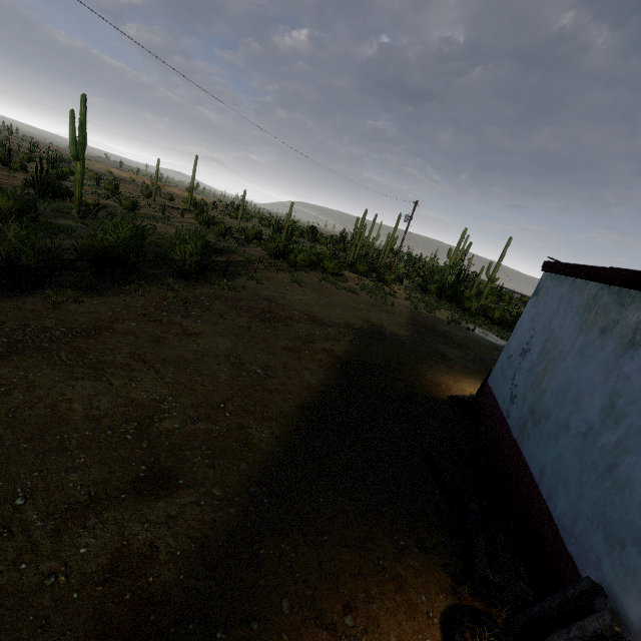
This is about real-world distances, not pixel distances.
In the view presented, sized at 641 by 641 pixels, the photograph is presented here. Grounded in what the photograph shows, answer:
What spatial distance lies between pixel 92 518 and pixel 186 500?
3.12 feet

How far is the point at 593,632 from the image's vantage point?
292cm

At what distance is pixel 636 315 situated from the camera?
4.32 m

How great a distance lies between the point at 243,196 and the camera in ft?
145

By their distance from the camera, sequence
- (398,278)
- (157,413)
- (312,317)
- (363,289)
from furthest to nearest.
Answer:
(398,278) > (363,289) > (312,317) > (157,413)

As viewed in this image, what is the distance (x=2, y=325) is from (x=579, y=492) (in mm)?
10331

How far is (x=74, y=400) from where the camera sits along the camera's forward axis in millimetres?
4977

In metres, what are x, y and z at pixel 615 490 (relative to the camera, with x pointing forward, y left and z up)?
(3.61, -3.32, -1.91)

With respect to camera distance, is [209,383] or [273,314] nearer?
[209,383]

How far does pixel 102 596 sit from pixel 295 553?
189 cm

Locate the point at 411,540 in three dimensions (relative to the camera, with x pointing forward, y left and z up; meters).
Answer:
(4.37, -1.24, -3.00)

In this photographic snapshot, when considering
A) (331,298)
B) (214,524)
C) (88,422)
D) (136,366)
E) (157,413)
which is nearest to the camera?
(214,524)

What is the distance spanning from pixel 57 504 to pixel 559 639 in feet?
17.4

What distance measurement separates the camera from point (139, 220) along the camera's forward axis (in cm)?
2958

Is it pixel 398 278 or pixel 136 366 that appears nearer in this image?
pixel 136 366

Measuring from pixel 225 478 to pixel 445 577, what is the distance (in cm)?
307

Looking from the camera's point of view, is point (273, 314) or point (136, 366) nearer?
point (136, 366)

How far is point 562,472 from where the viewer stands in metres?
4.56

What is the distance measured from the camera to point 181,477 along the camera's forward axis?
425 centimetres

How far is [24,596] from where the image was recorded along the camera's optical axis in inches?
108

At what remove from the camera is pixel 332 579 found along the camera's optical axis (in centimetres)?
361

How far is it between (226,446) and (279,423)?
3.80ft

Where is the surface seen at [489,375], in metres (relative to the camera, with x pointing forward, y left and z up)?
(8.89, -4.68, -1.51)
